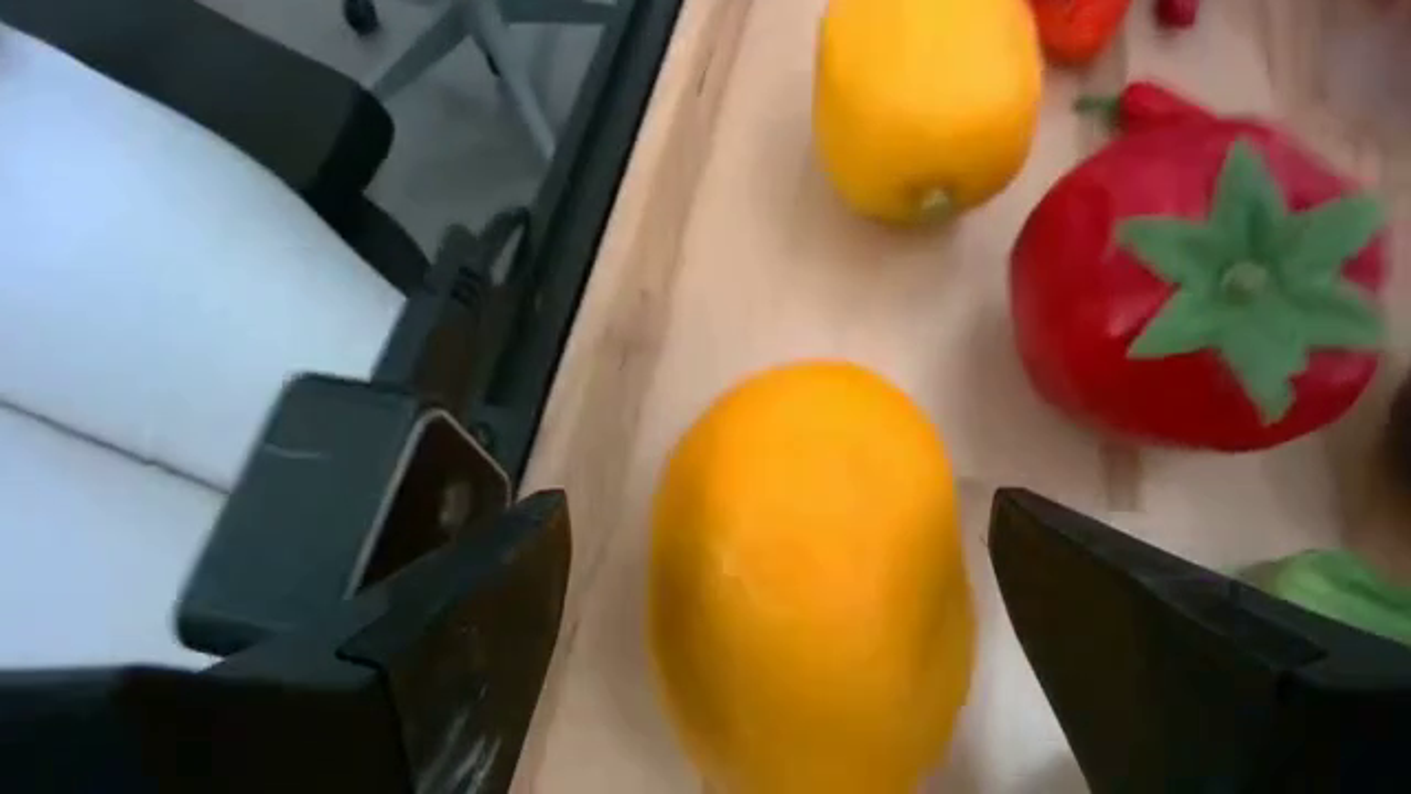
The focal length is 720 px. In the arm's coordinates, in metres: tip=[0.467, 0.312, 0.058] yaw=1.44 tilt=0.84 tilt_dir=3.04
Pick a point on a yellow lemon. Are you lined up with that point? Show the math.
Yellow lemon: pixel (810, 618)
Going straight down, the gripper lands at: (784, 522)
Error right in the image ≈ 0.004 m
Error up in the image ≈ -0.014 m
Image right, in the arm's axes = (cos(yaw), sin(yaw)) = (cos(1.44), sin(1.44)) = (0.130, 0.991)
Image up, in the arm's axes = (-sin(yaw), cos(yaw)) = (-0.991, 0.130)
Move = error right × image right + error up × image up = 0.004 × (0.130, 0.991) + (-0.014) × (-0.991, 0.130) = (0.014, 0.002) m
Goal = tip + move = (0.467, 0.312) + (0.014, 0.002) = (0.481, 0.314) m
Length of the move = √(0.014² + 0.002²) = 0.014 m
Lined up (within 0.02 m)? 0.014 < 0.02, so yes
